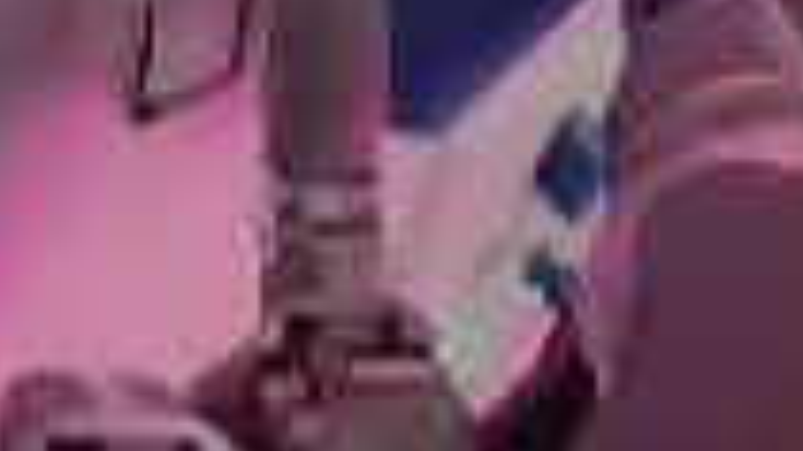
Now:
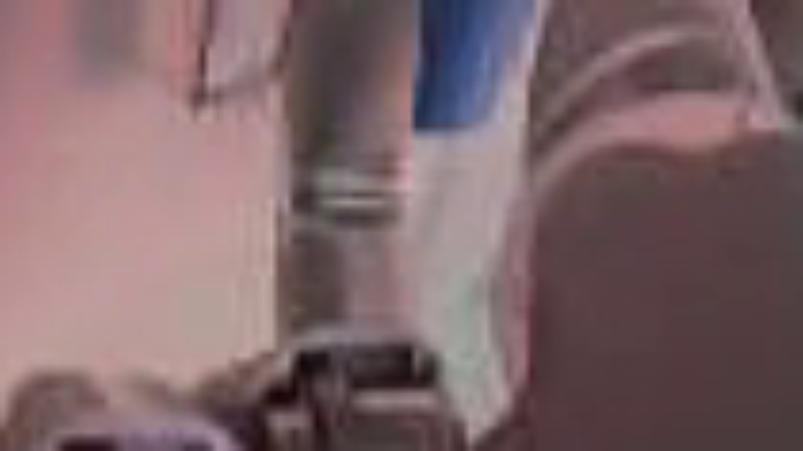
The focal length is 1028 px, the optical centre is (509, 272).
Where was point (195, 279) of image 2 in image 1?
[153, 298]
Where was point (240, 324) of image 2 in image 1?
[216, 332]
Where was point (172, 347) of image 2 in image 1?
[151, 350]
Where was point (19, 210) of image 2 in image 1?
out of view
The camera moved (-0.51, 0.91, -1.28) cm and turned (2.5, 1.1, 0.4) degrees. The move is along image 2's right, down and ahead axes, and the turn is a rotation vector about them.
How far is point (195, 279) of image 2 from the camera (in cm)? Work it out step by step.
In image 1: (153, 298)
Lens distortion: too large to triangulate
Estimated depth ≈ 19.5 cm
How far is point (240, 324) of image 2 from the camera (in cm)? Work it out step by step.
In image 1: (216, 332)
Lens distortion: too large to triangulate
Estimated depth ≈ 21.8 cm
